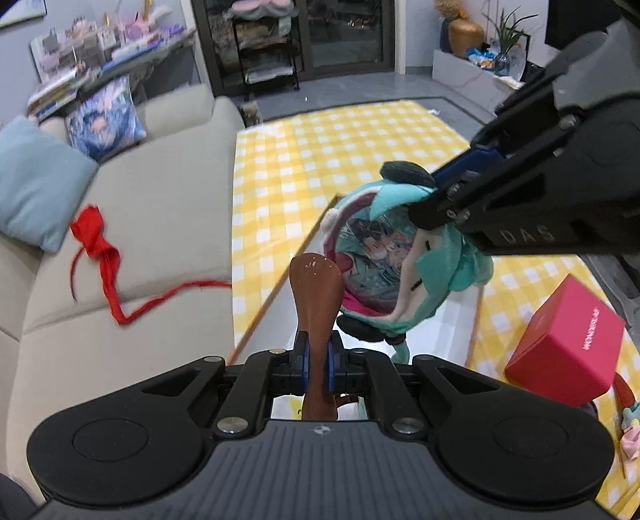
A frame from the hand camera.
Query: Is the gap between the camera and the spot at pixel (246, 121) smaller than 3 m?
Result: Yes.
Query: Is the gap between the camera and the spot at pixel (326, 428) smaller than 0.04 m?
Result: No.
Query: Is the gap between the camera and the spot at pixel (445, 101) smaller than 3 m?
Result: Yes.
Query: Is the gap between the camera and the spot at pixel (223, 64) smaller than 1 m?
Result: No.
